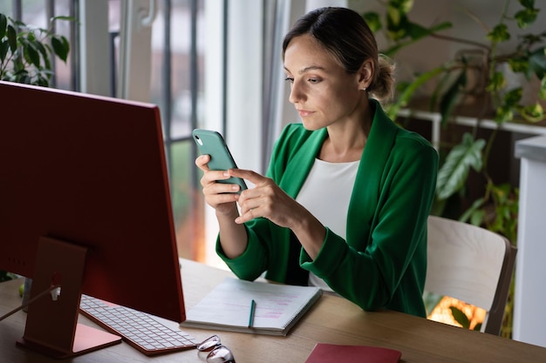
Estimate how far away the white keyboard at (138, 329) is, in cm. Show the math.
Opposite edges: (81, 295), (187, 350)
True span ≈ 22.0 cm
Span in pixels = sqrt((187 - 81)^2 + (350 - 295)^2) = 119 px
Focal length ≈ 700 px
Distance from the camera = focal length * true span / span in pixels = 700 * 22.0 / 119 = 129.4 cm
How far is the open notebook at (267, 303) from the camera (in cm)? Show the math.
Opposite edges: (181, 325), (322, 291)
True span ≈ 28.6 cm
Span in pixels = sqrt((322 - 181)^2 + (325 - 291)^2) = 145 px
Distance from the camera = focal length * true span / span in pixels = 700 * 28.6 / 145 = 138.1 cm
